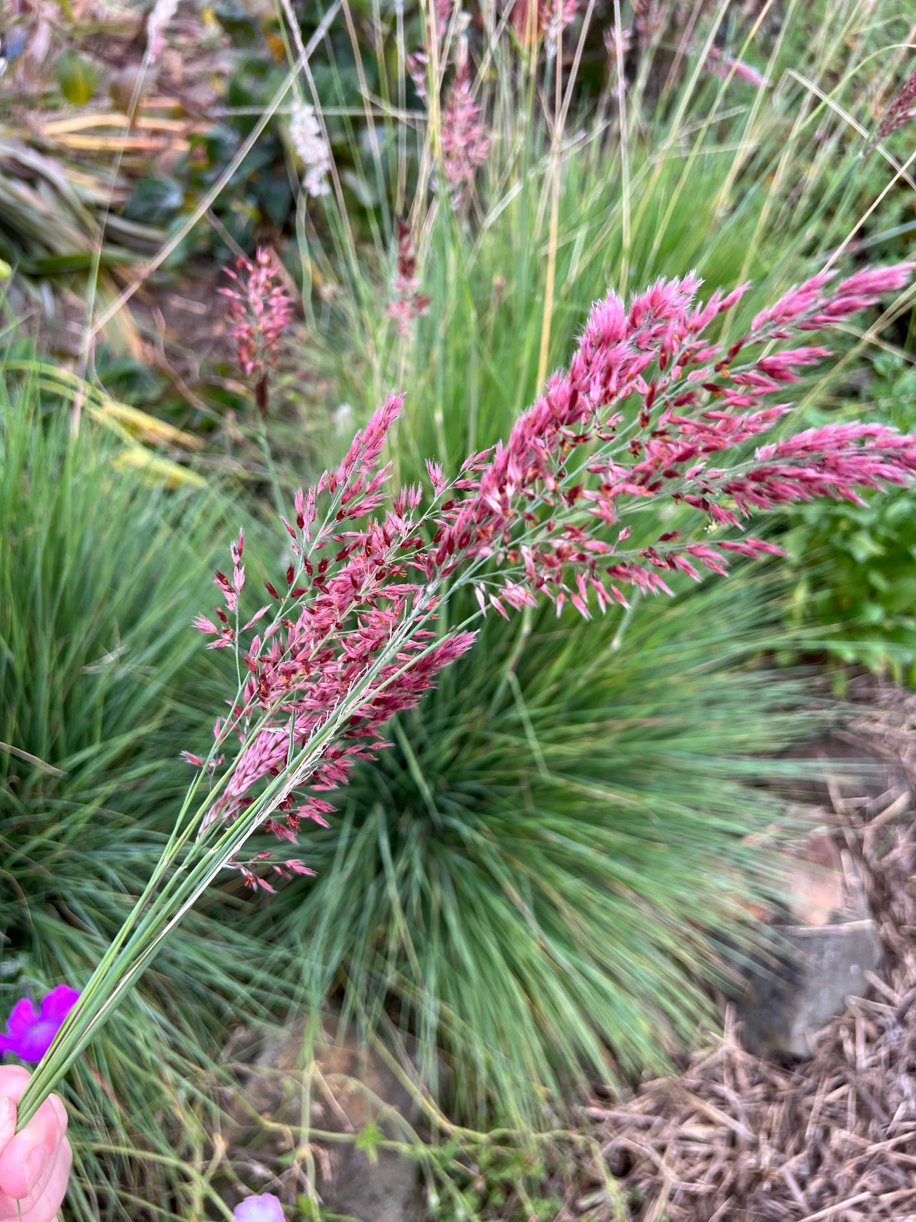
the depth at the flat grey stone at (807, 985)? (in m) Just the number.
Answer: 0.769
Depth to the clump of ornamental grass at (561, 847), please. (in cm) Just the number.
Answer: 72.7
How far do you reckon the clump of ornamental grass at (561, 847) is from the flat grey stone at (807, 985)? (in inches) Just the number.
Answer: 8.2
